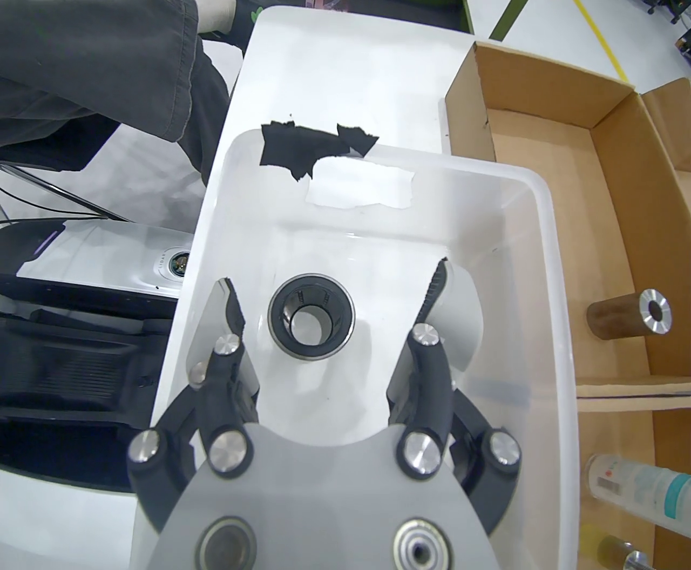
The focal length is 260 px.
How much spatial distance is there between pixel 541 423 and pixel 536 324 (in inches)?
2.11

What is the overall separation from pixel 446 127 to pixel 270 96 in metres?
0.205

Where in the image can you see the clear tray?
[378,158]

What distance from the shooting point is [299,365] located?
210mm

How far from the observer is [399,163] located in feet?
0.520

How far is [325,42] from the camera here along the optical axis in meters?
0.320

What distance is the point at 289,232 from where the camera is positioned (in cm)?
24.1

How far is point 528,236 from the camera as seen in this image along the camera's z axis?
15.8 centimetres

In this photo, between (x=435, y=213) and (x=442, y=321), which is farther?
(x=435, y=213)

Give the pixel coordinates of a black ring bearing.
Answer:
[278, 320]

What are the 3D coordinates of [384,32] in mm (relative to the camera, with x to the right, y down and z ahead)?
(63, -329, 334)

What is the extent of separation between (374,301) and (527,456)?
0.143 meters

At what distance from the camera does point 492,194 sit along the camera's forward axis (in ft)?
0.577

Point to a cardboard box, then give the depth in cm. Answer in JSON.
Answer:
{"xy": [541, 161], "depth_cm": 28.7}

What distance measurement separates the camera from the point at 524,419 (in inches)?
5.59

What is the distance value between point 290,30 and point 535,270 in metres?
0.402

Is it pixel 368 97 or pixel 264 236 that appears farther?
pixel 368 97

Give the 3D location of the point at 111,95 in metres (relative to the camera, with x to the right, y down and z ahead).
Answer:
(-0.270, -0.212, 0.286)

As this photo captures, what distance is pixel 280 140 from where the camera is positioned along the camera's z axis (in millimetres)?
152

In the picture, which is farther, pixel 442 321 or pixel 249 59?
pixel 249 59
